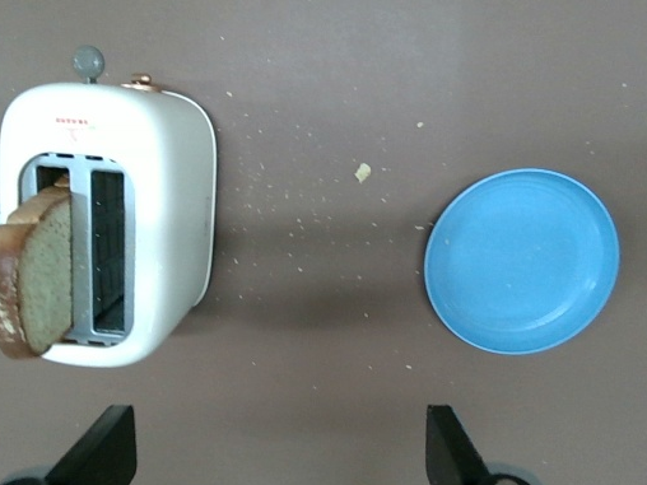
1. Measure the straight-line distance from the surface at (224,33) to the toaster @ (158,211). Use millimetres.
222 mm
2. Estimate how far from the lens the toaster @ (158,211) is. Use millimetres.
366 mm
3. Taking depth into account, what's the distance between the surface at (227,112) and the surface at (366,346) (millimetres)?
297 mm
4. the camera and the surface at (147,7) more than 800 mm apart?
no
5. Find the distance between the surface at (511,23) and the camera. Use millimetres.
479 mm
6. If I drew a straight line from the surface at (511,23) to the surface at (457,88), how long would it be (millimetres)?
79 mm
